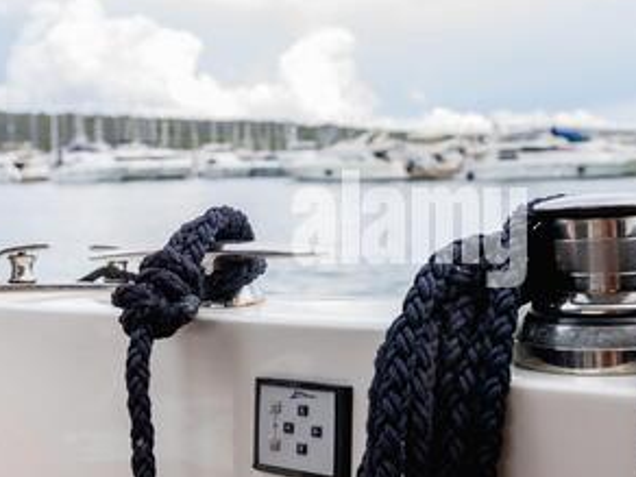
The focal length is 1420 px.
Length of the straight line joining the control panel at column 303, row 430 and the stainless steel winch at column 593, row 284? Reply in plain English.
The straight-line distance between the control panel at column 303, row 430 and the stainless steel winch at column 593, row 284 is 1.2 ft.

